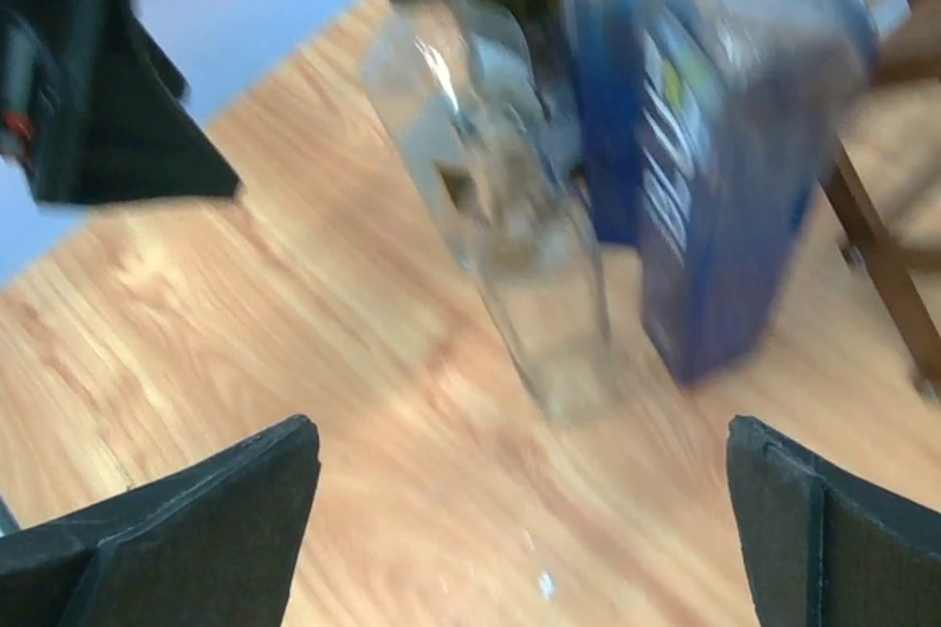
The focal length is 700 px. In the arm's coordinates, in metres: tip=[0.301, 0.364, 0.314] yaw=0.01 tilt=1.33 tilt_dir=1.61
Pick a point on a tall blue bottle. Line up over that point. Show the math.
Tall blue bottle: pixel (753, 26)
Where the gripper would land: (596, 598)
Gap right in the picture ~ 0.067 m
Gap up in the picture ~ 0.128 m
Picture right, in the arm's axes = (cos(yaw), sin(yaw)) = (cos(0.01), sin(0.01)) = (1.000, 0.010)
Picture up, in the arm's axes = (-sin(yaw), cos(yaw)) = (-0.010, 1.000)
Move = gap right * picture right + gap up * picture up = 0.067 * (1.000, 0.010) + 0.128 * (-0.010, 1.000) = (0.066, 0.129) m
Target = tip + move = (0.301, 0.364) + (0.066, 0.129) = (0.367, 0.493) m
Distance to move = sqrt(0.066**2 + 0.129**2) = 0.145 m
Lined up before moving (within 0.02 m)? 0.145 >= 0.02, so no
